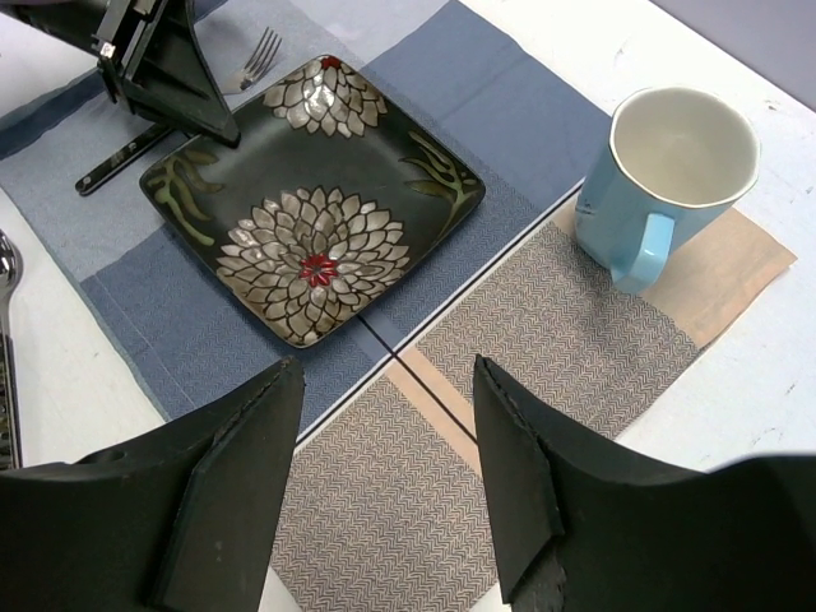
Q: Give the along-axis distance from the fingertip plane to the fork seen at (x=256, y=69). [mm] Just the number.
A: 366
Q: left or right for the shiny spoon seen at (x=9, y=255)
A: left
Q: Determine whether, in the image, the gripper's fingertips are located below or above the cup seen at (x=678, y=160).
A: below
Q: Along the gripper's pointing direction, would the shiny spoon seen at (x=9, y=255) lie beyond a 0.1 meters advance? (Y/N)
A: Y
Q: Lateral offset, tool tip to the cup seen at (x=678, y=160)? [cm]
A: 16.8 right
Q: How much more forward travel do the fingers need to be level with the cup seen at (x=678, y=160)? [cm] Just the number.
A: 18.0
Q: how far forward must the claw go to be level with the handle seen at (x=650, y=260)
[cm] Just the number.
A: 11.1
